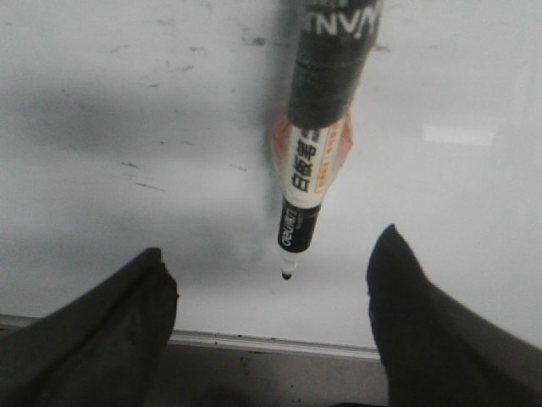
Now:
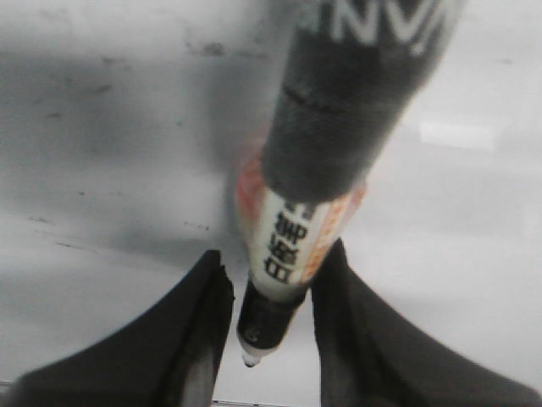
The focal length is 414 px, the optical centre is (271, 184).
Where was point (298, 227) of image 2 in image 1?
[310, 147]
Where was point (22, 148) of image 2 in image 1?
[127, 110]
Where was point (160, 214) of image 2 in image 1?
[214, 158]
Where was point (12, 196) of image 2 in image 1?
[113, 145]
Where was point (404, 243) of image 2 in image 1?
[385, 180]
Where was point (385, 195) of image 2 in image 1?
[369, 141]
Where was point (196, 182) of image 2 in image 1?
[241, 133]
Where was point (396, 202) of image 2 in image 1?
[377, 146]
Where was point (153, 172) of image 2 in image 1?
[213, 126]
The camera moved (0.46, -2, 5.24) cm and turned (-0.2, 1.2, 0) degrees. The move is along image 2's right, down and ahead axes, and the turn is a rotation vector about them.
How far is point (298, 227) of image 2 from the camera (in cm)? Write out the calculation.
Match in image 1: (310, 147)
Lens distortion: small
Corrected for the turn = (310, 147) rotated by (0.2, -1.2, 0) degrees = (301, 146)
Shift in y = 146 - 227 = -81 px
Pixels from centre = 146 - 184 = -38 px
Depth = (focal length × move down - pixels from centre × move ahead) / shift = (414 × (-2) - (-38) × 5.24) / (-81) = (-828 - (-199.12)) / (-81) = -628.88 / (-81) = 7.8 cm
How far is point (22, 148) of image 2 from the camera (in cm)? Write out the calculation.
Match in image 1: (127, 110)
Lens distortion: small
Corrected for the turn = (127, 110) rotated by (0.2, -1.2, 0) degrees = (117, 108)
Shift in x = 117 - 22 = 95 px
Pixels from centre = 117 - 271 = -154 px
Depth = (focal length × move right - pixels from centre × move ahead) / shift = (414 × 0.46 - (-154) × 5.24) / 95 = (190.44 - (-806.96)) / 95 = 997.4 / 95 = 10.5 cm
